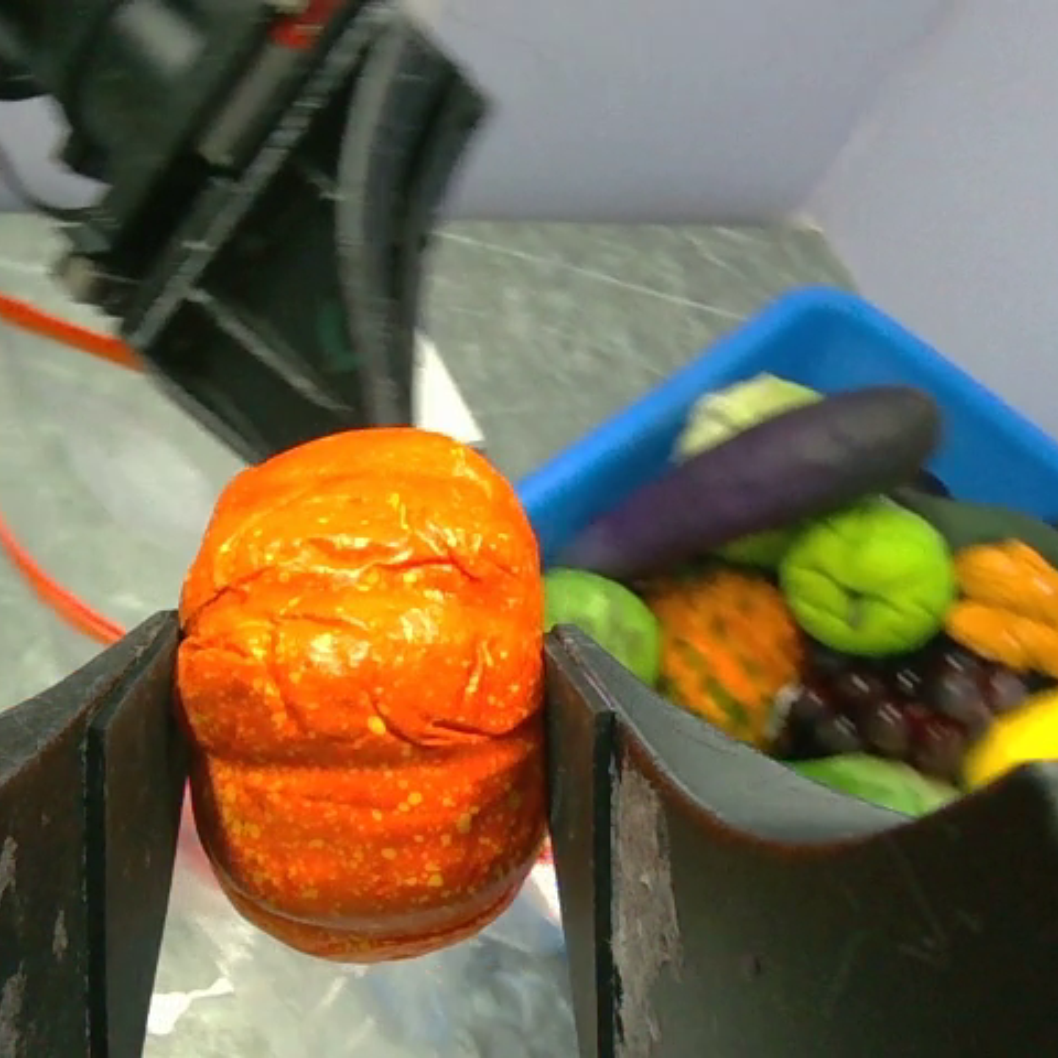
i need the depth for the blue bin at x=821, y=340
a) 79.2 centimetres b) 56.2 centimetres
b)

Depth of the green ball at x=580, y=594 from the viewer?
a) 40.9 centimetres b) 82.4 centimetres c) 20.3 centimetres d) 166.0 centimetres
a)

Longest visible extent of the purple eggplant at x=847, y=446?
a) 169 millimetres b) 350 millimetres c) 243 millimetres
a)

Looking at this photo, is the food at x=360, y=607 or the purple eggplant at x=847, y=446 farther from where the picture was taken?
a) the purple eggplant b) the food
a)

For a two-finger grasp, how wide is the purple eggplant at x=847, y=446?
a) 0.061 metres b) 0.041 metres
b)

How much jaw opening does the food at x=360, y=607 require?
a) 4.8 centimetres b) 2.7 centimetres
a)

